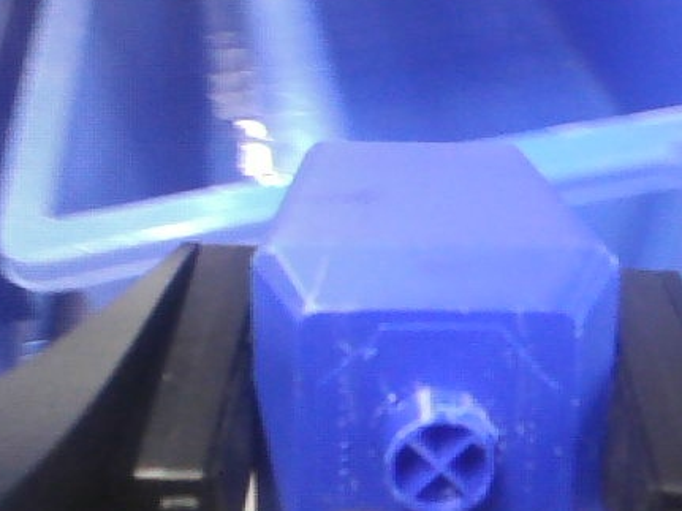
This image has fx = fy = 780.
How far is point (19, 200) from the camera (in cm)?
27.0
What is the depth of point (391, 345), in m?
0.082
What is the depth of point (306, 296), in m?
0.083
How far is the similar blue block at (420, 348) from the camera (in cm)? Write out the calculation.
Physical size: about 4.1 cm
Endpoints: (256, 347), (612, 351)
Size in pixels = sqrt((612 - 256)^2 + (351 - 347)^2) = 356 px
Distance from the camera = focal length * physical size / size in pixels = 780 * 4.1 / 356 = 9.0 cm
